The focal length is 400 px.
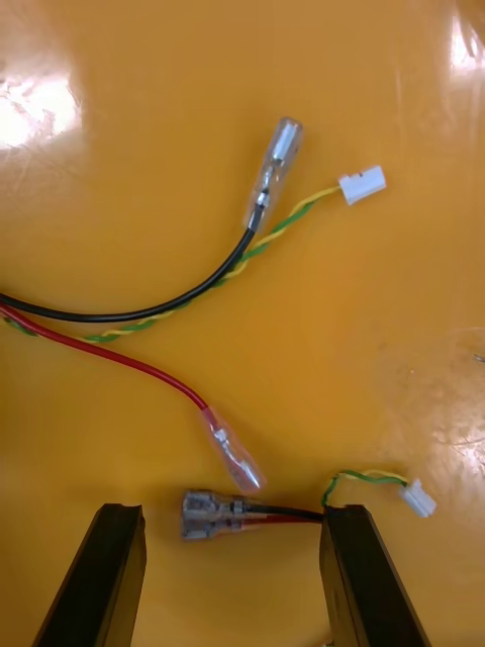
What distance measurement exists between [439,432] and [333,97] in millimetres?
82

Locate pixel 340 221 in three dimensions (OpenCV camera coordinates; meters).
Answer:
(0.022, -0.021, 0.084)

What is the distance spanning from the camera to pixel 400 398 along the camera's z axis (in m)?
0.097

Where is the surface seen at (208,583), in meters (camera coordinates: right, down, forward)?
(-0.008, 0.079, 0.119)

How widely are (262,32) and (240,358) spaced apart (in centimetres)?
6.6

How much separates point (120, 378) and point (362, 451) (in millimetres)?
64

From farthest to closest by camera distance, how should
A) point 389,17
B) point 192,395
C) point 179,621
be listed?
point 179,621 > point 192,395 > point 389,17

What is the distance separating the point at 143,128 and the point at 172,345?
1.84 inches

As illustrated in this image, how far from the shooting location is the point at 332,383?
0.316ft

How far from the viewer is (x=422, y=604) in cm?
11.9

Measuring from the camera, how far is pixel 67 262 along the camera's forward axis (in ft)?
0.290

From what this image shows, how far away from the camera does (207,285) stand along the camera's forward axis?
0.085m

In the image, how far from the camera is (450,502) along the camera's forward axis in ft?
0.351

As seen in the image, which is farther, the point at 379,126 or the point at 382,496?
the point at 382,496

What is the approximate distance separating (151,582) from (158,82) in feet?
0.437

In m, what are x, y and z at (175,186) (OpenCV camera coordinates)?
(-0.012, -0.028, 0.083)

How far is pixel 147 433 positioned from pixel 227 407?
0.022 meters

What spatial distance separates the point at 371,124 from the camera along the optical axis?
3.07 inches

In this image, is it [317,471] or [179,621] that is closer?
[317,471]

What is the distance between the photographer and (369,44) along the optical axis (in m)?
0.074

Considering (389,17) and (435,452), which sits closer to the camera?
(389,17)

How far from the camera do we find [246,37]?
0.074 metres

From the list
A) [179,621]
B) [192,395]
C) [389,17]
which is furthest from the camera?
[179,621]
